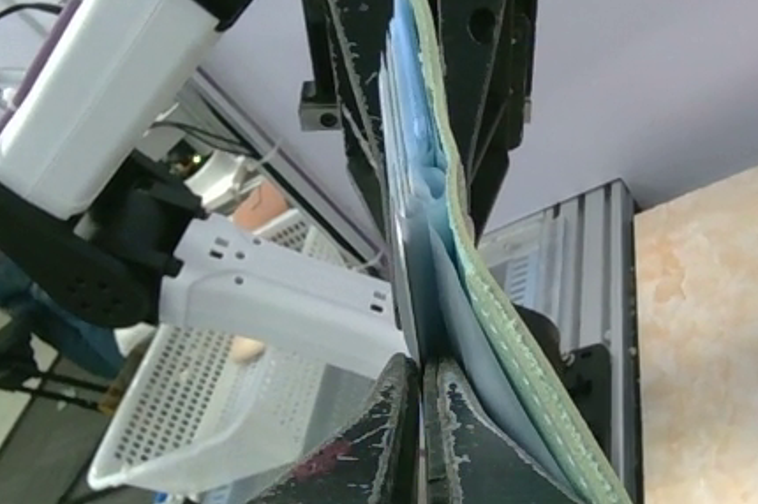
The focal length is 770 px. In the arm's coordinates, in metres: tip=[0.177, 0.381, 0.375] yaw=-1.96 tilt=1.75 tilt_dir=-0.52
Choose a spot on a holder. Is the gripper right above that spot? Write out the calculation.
Holder: pixel (475, 293)
Going straight down, the gripper lands: below the image
Gap right in the image ≈ 0.021 m
Gap up in the image ≈ -0.009 m (measured in the arm's xy plane; from this camera angle, the point appears above the landing spot)
Image right, in the arm's axes = (cos(yaw), sin(yaw)) = (cos(-1.96), sin(-1.96)) = (-0.379, -0.925)
Image up, in the arm's axes = (-sin(yaw), cos(yaw)) = (0.925, -0.379)
Move = gap right * image right + gap up * image up = 0.021 * (-0.379, -0.925) + (-0.009) * (0.925, -0.379) = (-0.016, -0.016) m
Target = tip + move = (0.177, 0.381) + (-0.016, -0.016) = (0.161, 0.365) m
Distance to move = sqrt((-0.016)^2 + (-0.016)^2) = 0.023 m
Lined up (within 0.02 m)? 0.023 >= 0.02, so no
